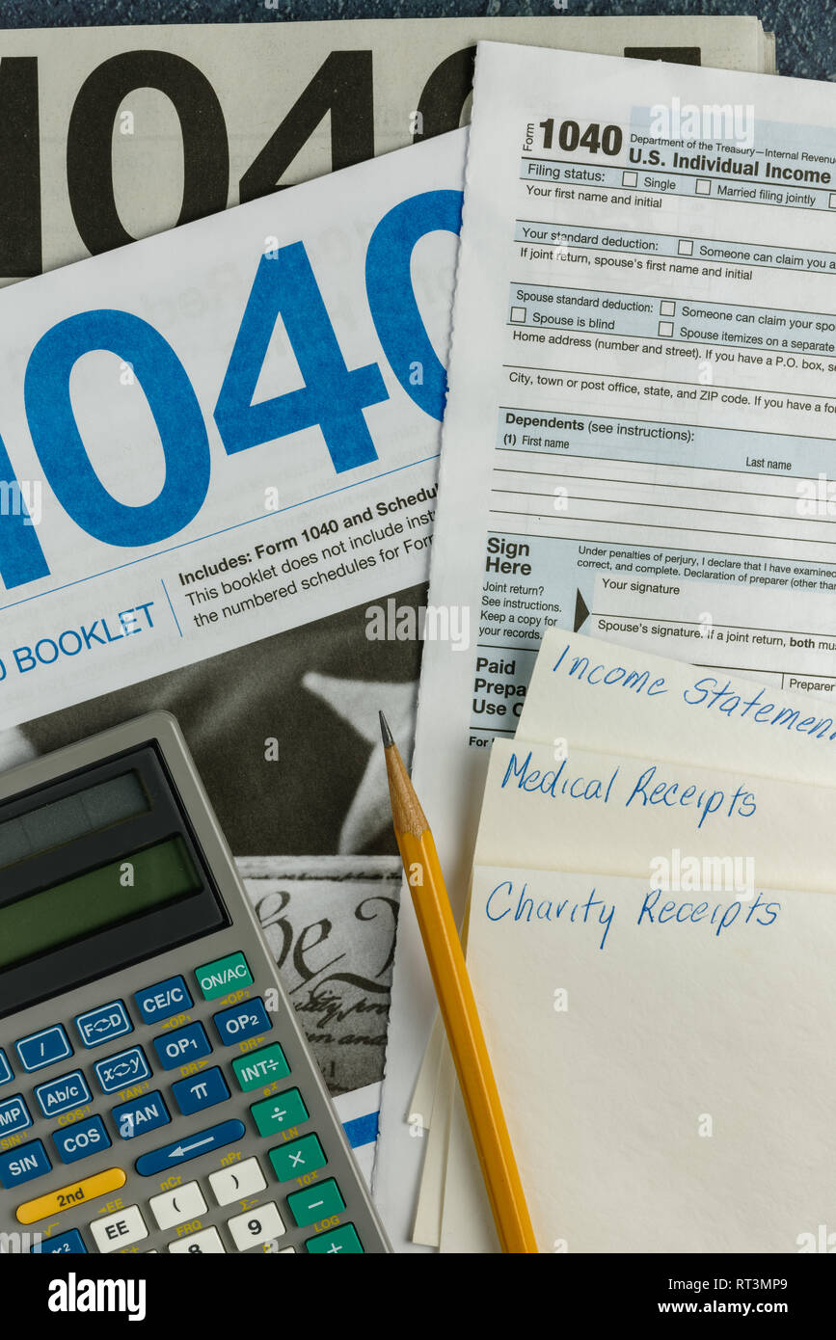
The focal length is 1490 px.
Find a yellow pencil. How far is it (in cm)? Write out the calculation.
Location: (457, 1006)
Endpoints: (381, 713), (522, 1251)
Size in pixels = sqrt((522 - 381)^2 + (1251 - 713)^2) = 556 px
True size ≈ 11.7 cm
Depth = focal length * true size / size in pixels = 1490 * 11.7 / 556 = 31.4 cm
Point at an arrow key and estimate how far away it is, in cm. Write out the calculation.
Location: (189, 1147)
Endpoints: (137, 1168), (243, 1126)
Size in pixels = sqrt((243 - 137)^2 + (1168 - 1126)^2) = 114 px
True size ≈ 2.3 cm
Depth = focal length * true size / size in pixels = 1490 * 2.3 / 114 = 30.1 cm
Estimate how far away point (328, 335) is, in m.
0.33
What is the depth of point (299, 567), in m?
0.33
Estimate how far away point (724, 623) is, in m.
0.33
